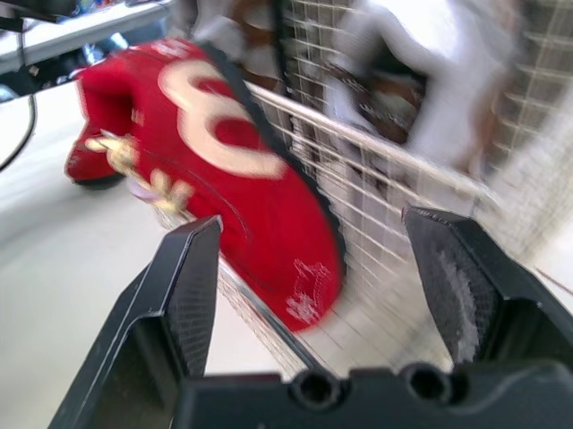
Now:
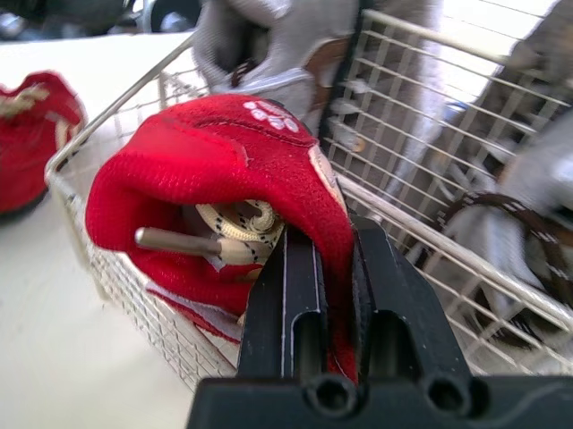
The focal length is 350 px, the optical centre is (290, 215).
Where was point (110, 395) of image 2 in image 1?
hidden
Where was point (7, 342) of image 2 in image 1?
[122, 249]
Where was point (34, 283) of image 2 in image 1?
[140, 216]
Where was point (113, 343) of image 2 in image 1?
hidden
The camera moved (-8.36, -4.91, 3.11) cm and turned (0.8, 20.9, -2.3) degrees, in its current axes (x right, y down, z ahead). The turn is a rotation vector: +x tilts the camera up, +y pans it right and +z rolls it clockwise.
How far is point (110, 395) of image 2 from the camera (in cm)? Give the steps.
In image 1: hidden, so can't triangulate
Estimated depth ≈ 19.3 cm
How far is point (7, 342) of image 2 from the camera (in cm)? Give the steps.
In image 1: (122, 249)
Lens distortion: too large to triangulate
Estimated depth ≈ 20.4 cm
